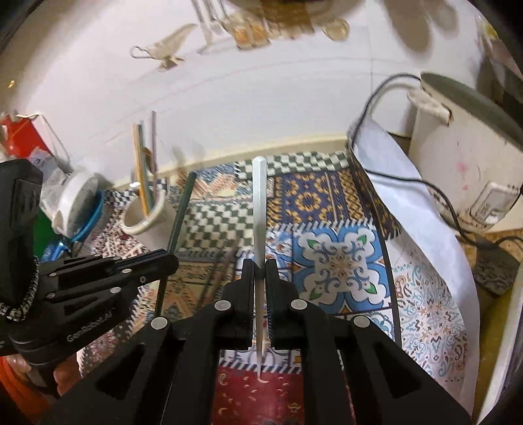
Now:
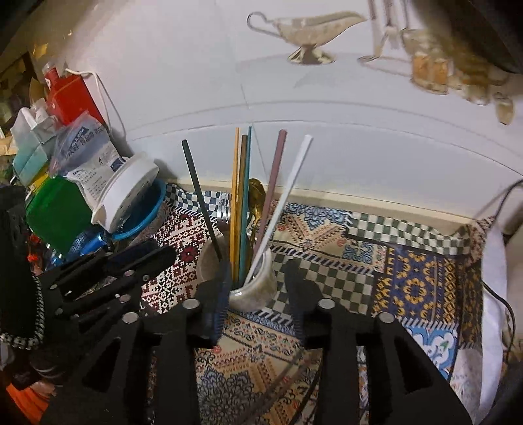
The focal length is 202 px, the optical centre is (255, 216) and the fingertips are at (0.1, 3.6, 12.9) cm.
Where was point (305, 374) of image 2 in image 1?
[219, 291]
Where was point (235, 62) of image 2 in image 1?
[127, 83]
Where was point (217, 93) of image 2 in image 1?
[121, 107]
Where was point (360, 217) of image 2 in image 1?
[245, 163]
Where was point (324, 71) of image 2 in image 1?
[180, 68]
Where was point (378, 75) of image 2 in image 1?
[213, 56]
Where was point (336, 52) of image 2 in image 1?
[184, 53]
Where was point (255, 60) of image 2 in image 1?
[139, 77]
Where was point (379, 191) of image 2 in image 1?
[252, 137]
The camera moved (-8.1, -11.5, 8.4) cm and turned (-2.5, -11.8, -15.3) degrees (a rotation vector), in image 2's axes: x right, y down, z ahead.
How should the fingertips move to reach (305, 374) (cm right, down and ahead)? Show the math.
Match in image 1: (219, 291)
Lens distortion: too large to triangulate
Depth ≈ 19.1 cm
Right of the camera ≈ 6.3 cm
Down from the camera ≈ 19.9 cm
Offset = (right, down, depth) - fingertips = (6.3, 19.9, 19.1) - (0.1, 3.6, 12.9) = (6.2, 16.3, 6.2) cm
Between the fingers? no
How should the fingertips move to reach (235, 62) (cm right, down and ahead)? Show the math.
Match in image 1: (127, 83)
Lens distortion: too large to triangulate
Depth ≈ 20.1 cm
Right of the camera ≈ -2.5 cm
Down from the camera ≈ -19.4 cm
Offset = (right, down, depth) - fingertips = (-2.5, -19.4, 20.1) - (0.1, 3.6, 12.9) = (-2.6, -23.0, 7.2) cm
Between the fingers? no
